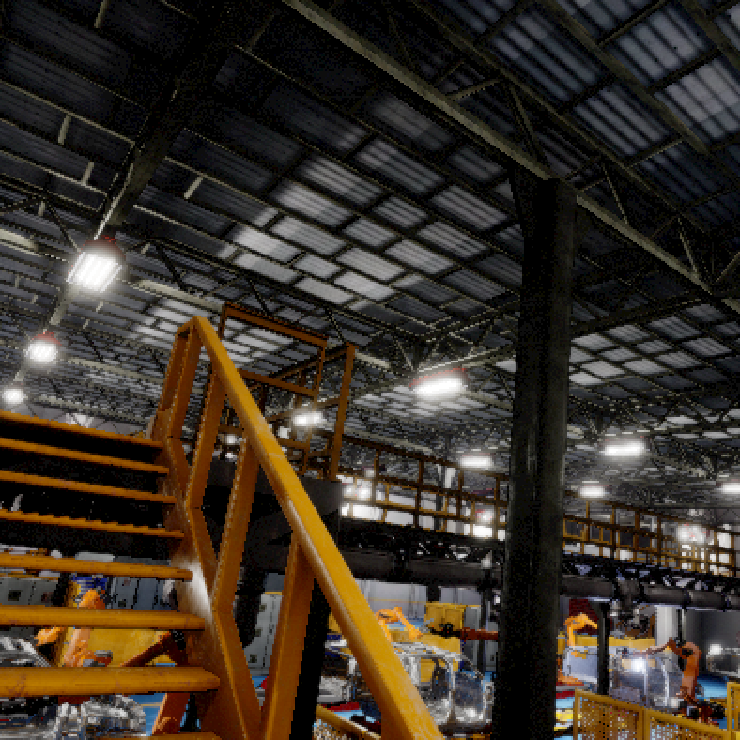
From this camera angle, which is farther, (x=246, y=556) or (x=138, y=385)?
(x=138, y=385)

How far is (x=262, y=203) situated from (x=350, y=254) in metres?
2.08

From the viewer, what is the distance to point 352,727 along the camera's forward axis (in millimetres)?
4845

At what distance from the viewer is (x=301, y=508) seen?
2.50 metres

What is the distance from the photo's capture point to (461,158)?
8.64 m

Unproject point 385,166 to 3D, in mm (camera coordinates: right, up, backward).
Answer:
(284, 3038, -9079)

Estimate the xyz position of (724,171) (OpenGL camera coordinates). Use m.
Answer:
(4.85, 2.70, -7.86)

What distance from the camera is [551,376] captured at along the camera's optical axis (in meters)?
6.19

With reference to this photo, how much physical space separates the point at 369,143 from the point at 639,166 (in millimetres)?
3805

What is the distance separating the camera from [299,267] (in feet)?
41.8

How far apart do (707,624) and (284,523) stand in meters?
30.6

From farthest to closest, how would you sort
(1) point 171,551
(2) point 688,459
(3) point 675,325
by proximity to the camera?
(2) point 688,459 > (3) point 675,325 > (1) point 171,551

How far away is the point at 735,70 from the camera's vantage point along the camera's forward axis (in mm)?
6438

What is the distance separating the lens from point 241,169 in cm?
978

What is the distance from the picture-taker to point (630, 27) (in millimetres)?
6110

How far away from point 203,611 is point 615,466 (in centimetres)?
2870

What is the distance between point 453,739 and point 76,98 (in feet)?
43.0

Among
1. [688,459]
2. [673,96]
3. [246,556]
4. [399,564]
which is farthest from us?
[688,459]

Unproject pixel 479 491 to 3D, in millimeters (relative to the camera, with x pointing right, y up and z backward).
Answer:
(6371, -6893, -33530)

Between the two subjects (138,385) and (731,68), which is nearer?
(731,68)

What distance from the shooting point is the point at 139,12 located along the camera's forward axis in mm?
7184

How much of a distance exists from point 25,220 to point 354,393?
8.80 meters
